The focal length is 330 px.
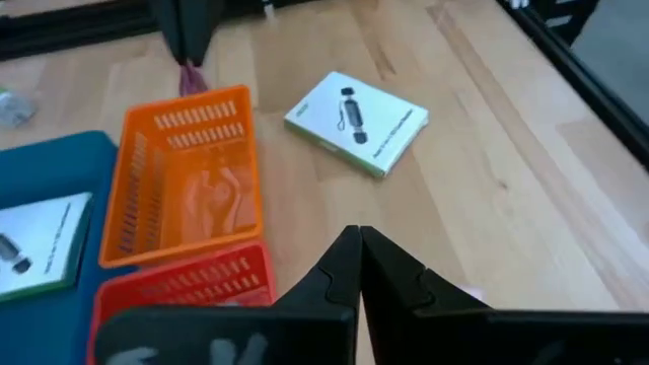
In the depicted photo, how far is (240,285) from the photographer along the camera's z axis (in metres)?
0.245

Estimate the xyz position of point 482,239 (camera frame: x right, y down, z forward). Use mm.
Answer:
(122, 42, 259)

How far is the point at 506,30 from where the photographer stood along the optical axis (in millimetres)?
396

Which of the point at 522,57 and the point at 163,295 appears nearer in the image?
the point at 163,295

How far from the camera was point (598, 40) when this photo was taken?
1.501 m

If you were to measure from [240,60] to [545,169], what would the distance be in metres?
0.353

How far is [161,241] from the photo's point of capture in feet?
0.907

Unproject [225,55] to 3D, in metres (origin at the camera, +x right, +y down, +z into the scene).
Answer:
(-0.130, -0.167, 0.416)

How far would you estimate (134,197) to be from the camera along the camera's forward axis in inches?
10.28

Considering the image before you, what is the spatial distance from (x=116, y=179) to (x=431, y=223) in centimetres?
25.0

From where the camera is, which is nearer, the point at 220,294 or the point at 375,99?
the point at 220,294

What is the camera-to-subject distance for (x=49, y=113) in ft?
1.262

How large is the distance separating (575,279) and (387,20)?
0.355 meters

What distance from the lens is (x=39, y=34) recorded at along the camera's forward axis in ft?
1.473

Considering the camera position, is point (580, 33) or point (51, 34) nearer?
point (51, 34)

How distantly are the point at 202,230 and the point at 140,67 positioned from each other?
0.880 feet

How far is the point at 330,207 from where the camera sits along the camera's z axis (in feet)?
0.938

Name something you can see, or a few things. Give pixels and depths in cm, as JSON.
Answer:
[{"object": "table", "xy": [354, 121], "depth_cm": 31.6}]
